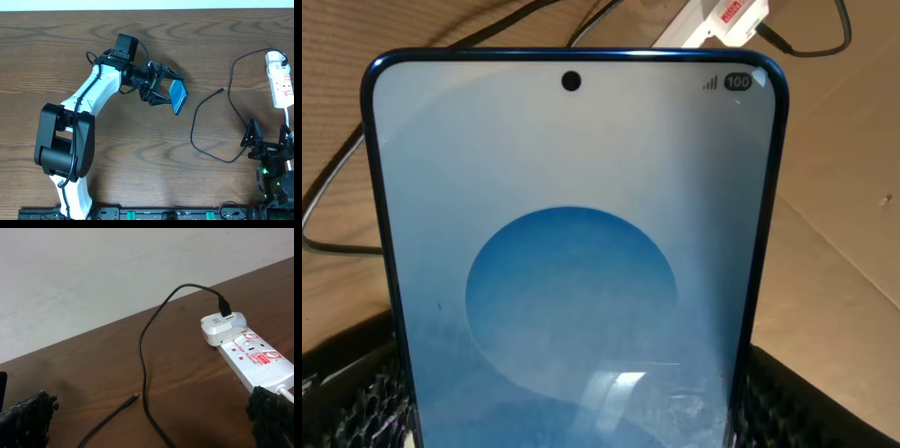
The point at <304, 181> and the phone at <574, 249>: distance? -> 17.8 cm
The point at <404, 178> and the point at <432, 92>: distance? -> 1.6 cm
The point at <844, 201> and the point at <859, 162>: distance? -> 7.0 cm
